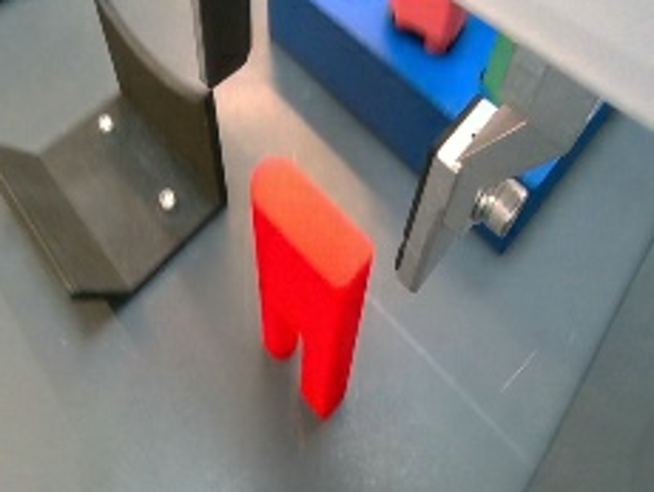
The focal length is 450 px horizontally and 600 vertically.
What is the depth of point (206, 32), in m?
0.138
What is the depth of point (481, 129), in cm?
10.2
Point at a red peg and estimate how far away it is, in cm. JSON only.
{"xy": [314, 265], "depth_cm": 15.9}
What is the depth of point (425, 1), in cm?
27.2
